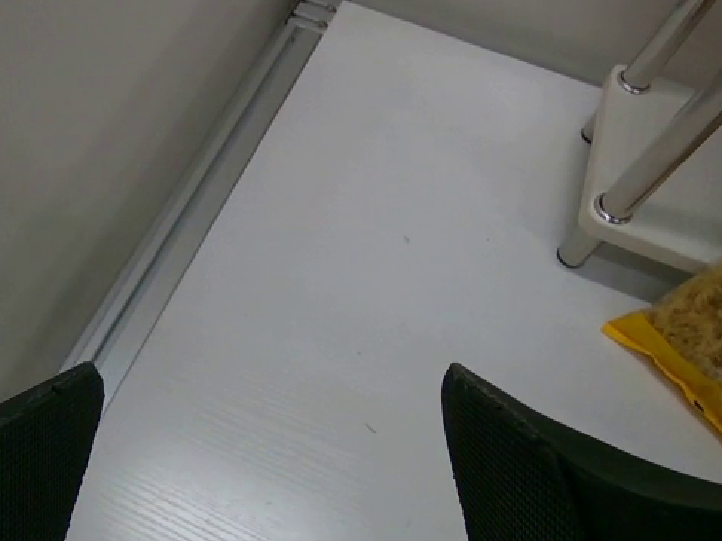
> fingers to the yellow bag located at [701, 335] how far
408 mm
